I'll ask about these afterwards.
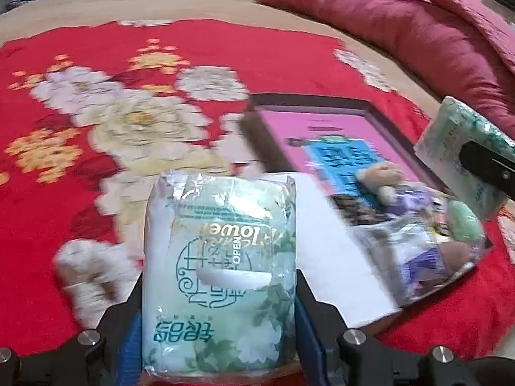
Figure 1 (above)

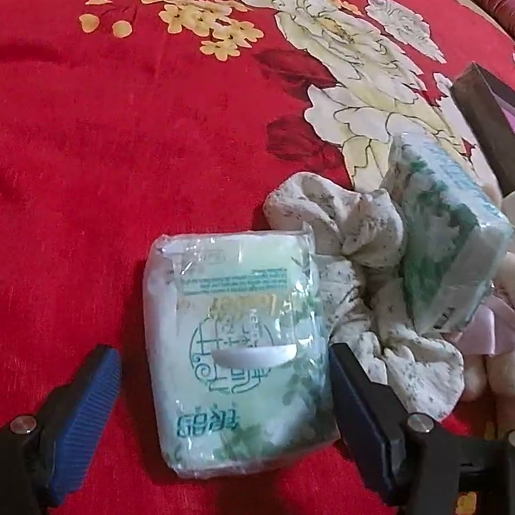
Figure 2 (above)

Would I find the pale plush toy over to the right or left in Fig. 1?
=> left
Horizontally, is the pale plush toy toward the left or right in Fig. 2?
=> right
